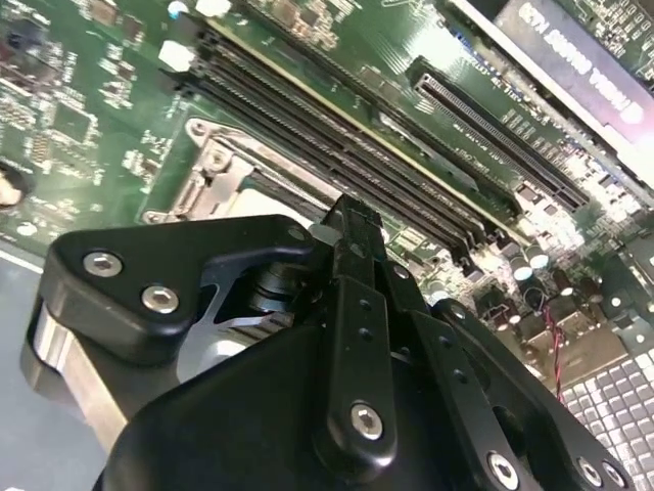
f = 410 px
1. What's the range from the camera to the point at (x=46, y=385) (mm)?
Roughly 78 mm from the viewpoint.
2. how far away is the point at (x=484, y=470) from the camera in this shot
Measure in mm.
Close to 62 mm.
3. How far apart, point to point, are the point at (x=554, y=59) and the point at (x=484, y=470) (mm)?
About 76 mm apart.
4. Between the point at (x=381, y=444) and the point at (x=542, y=401), which is nearer the lens?
The point at (x=381, y=444) is closer.
5. Is it the point at (x=554, y=59) or the point at (x=53, y=195) that's closer to the camera?
the point at (x=554, y=59)
6. Is distance camera to the point at (x=146, y=28) smaller than 300 mm? (yes/no)
yes
7. Find the real distance, not the image one, between the point at (x=46, y=385) and the point at (x=146, y=28). Measure in mm.
Estimated: 126 mm.
